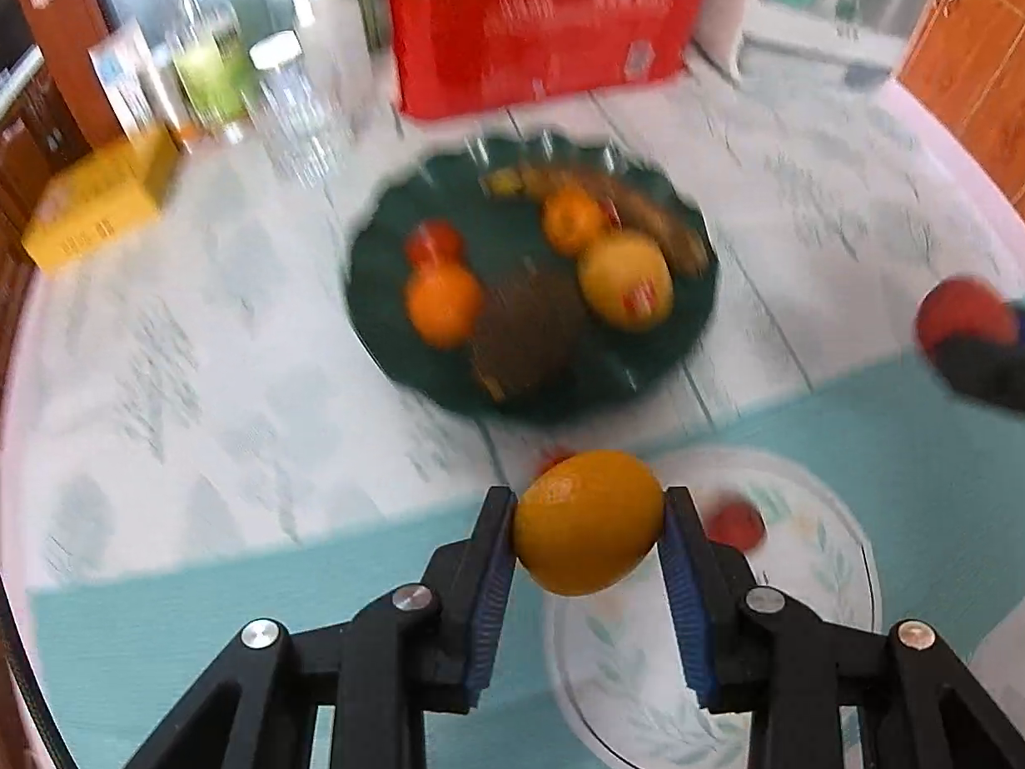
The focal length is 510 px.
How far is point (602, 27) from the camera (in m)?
0.366
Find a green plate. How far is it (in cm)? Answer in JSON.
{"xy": [617, 367], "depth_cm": 30.3}
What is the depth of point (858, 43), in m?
0.411
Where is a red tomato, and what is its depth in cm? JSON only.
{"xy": [432, 243], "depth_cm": 30.8}
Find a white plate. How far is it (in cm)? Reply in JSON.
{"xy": [613, 656], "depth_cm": 23.8}
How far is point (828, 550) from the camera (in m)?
0.272
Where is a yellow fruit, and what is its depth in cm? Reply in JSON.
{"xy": [589, 517], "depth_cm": 10.3}
